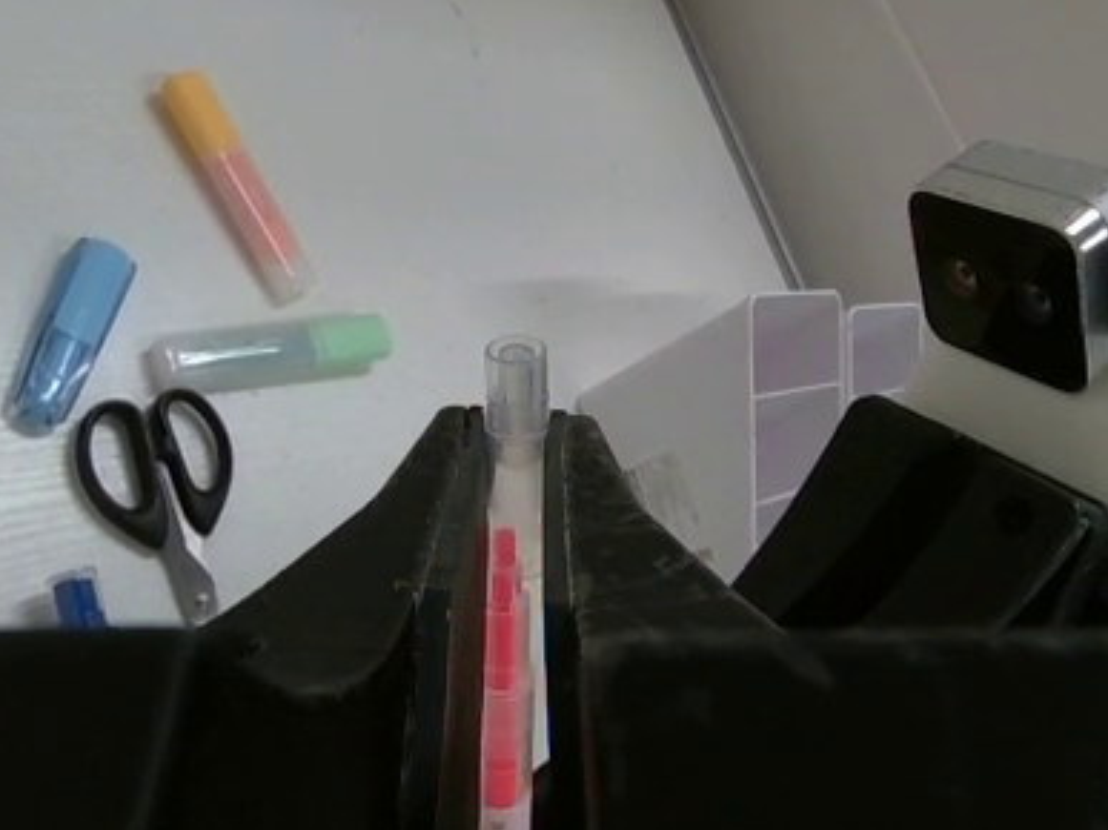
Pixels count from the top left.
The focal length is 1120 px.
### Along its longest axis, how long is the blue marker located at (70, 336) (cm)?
8.6cm

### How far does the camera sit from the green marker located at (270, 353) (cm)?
50.4cm

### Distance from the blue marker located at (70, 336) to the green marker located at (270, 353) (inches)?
3.6in

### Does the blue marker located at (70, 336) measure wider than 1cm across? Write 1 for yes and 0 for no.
1

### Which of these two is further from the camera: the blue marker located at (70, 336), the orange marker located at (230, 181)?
The orange marker

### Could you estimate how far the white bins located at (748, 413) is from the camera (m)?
0.565m

